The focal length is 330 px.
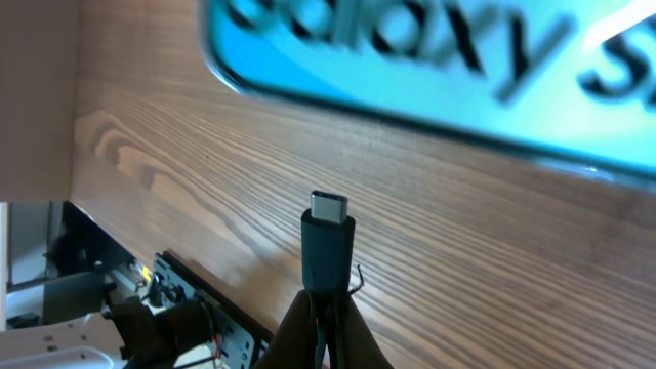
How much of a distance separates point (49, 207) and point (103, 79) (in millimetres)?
1920

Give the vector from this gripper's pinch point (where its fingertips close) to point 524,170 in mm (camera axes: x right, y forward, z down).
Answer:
(157, 165, -45)

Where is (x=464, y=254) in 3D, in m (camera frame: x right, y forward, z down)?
(0.122, 0.289, 0.062)

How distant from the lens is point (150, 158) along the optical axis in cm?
56.4

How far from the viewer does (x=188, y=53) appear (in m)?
0.488

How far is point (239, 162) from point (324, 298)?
0.375 m

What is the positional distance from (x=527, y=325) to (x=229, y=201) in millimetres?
362

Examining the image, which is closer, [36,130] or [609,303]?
[609,303]

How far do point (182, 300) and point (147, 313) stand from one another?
0.245ft

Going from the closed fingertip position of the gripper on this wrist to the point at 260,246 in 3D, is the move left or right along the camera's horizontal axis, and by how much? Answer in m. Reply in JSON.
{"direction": "left", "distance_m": 0.082}

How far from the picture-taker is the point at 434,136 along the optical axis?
0.976 feet

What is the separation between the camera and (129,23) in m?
0.576

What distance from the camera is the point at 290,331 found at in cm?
6.7

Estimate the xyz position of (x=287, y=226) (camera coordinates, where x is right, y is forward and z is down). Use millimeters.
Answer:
(-45, 400, 51)

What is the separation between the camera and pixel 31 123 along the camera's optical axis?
26.93 inches

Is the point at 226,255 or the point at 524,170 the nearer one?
the point at 524,170

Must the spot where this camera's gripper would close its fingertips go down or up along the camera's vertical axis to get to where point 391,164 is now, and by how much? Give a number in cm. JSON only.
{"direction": "up", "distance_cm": 5.3}

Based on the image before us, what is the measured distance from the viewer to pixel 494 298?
0.911ft

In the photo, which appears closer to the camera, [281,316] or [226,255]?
[281,316]

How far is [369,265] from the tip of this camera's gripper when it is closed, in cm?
25.6

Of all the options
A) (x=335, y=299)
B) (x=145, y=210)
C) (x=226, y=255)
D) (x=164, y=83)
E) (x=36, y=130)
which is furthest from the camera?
(x=36, y=130)

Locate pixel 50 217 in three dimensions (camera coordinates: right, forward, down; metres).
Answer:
(-1.716, 2.060, 0.214)

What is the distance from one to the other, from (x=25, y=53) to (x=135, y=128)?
0.303 meters

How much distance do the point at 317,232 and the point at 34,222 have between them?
263.3 cm

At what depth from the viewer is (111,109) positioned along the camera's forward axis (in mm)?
633

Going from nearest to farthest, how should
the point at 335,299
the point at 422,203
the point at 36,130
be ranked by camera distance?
the point at 335,299 < the point at 422,203 < the point at 36,130

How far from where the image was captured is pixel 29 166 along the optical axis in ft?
2.309
